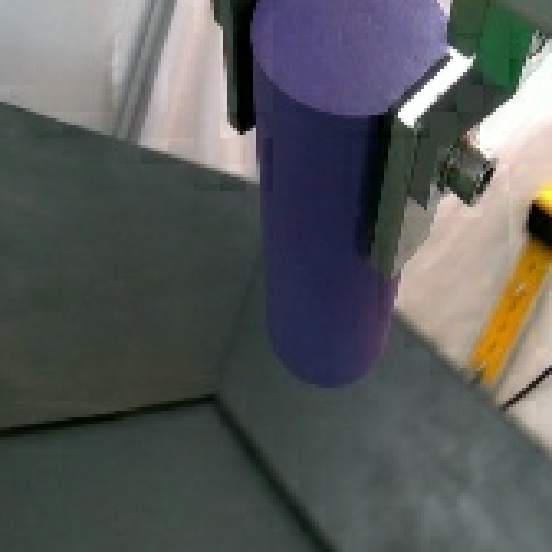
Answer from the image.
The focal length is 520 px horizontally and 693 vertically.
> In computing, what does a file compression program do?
It makes files take up less storage space.
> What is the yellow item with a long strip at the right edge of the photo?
A tape measure
> What depth would a depth sensor at the camera report for the purple cylinder at x=330, y=172? Answer in inches.
The camera is 5 inches from the purple cylinder at x=330, y=172.
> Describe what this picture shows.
A gripper holds a purple cylinder above a dark grey box-like container, with a pale surface and a yellow tape measure in the background.
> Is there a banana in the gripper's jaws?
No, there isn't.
